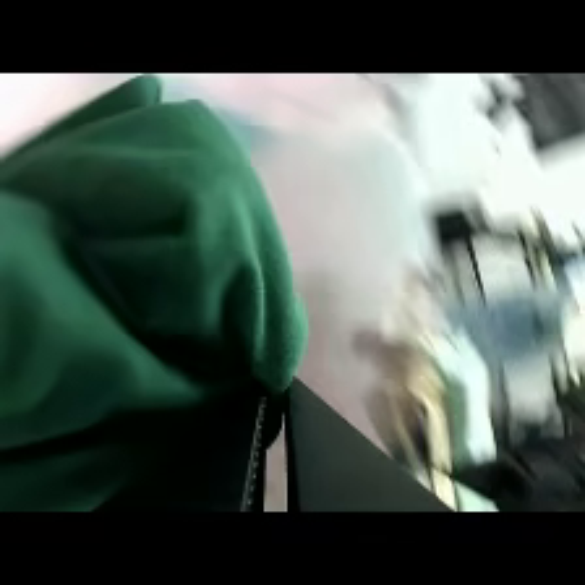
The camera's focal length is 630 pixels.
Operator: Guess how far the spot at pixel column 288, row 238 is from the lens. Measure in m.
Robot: About 0.818 m.
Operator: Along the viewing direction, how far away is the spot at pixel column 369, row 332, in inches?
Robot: About 39.2 in.
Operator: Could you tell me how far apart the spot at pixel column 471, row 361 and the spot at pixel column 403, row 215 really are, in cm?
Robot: About 31.3 cm.
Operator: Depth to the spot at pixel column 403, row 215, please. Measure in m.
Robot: About 1.229 m.
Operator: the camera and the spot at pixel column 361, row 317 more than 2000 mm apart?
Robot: Nope.
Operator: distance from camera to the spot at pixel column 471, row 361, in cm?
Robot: About 111.9 cm.
